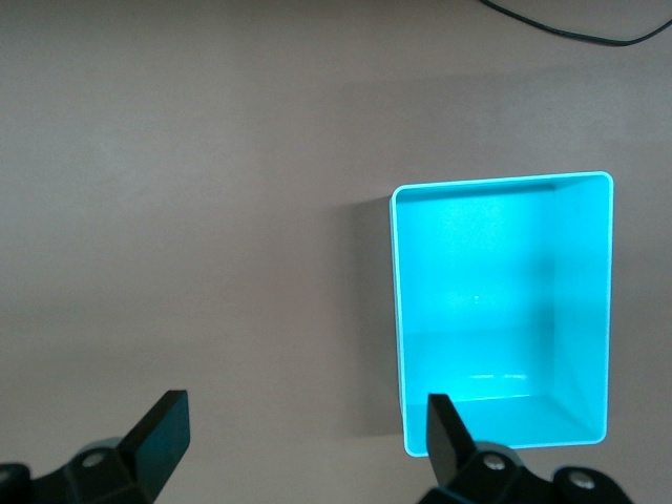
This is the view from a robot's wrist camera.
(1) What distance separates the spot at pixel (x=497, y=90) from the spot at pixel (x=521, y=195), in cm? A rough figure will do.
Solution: Approximately 13 centimetres.
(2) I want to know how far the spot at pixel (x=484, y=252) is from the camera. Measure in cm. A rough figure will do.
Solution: Roughly 53 centimetres.
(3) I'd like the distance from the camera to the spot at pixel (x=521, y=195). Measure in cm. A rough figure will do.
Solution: The spot at pixel (x=521, y=195) sits about 52 centimetres away.
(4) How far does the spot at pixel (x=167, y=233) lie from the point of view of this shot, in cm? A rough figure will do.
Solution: I'd estimate 52 centimetres.
